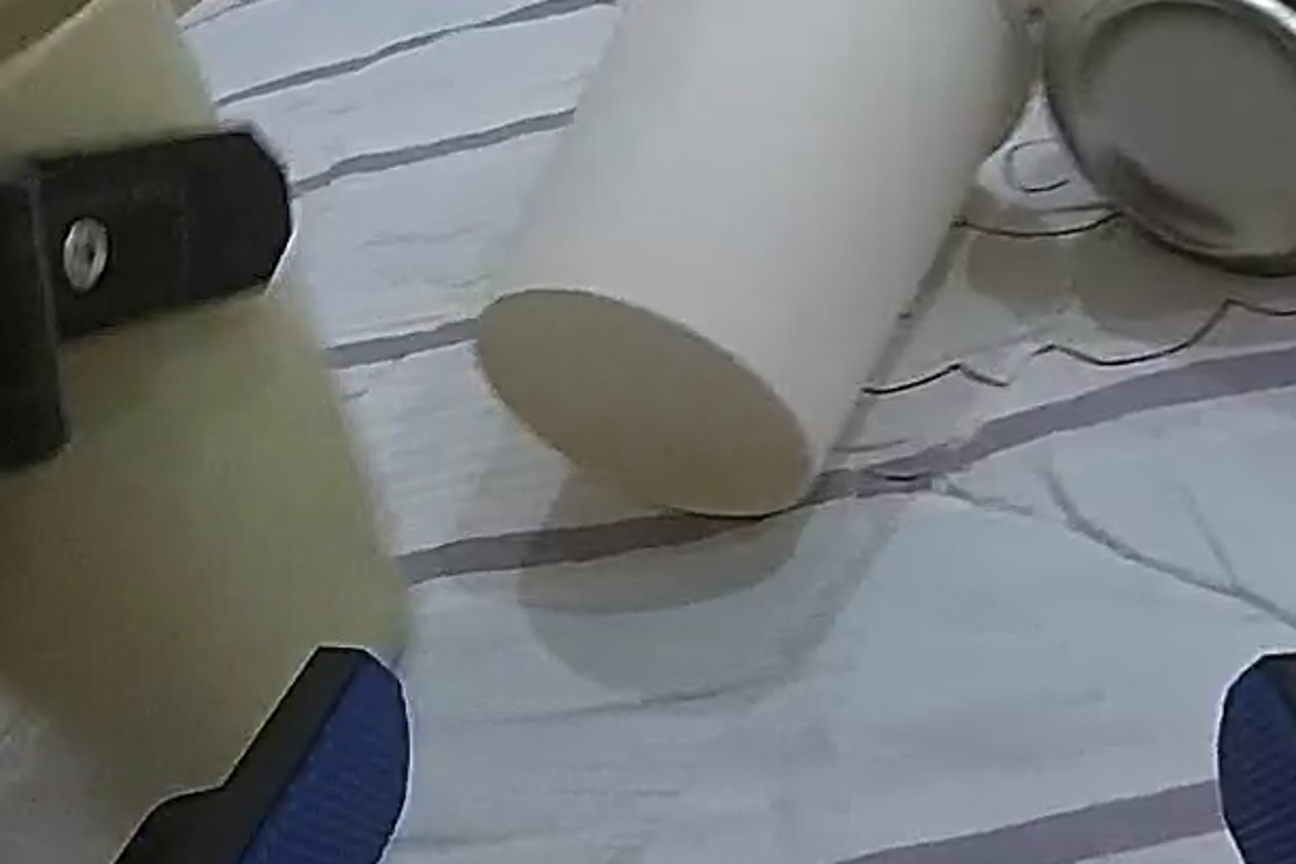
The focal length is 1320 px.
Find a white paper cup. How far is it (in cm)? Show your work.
Location: (812, 71)
Endpoints: (585, 97), (929, 268)
Span in the image = sqrt((929 - 585)^2 + (268 - 97)^2) = 384 px
Real span ≈ 5.6 cm
Distance = focal length * real span / span in the image = 1320 * 5.6 / 384 = 19.2 cm
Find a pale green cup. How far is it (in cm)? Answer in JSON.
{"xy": [151, 580], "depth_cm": 13.5}
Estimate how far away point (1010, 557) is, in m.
0.17
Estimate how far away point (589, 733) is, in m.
0.17
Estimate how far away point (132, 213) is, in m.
0.11
